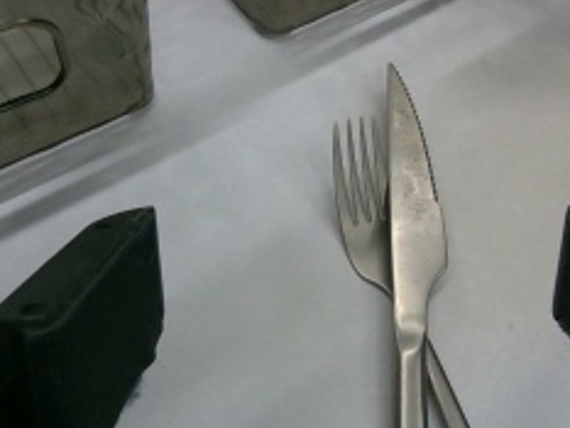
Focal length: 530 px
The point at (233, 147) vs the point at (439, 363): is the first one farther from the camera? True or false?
true
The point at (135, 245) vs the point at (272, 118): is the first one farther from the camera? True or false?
false
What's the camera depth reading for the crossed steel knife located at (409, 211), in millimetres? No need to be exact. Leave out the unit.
200
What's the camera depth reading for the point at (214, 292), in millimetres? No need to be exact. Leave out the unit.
186
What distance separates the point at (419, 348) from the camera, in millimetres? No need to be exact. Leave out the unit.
178
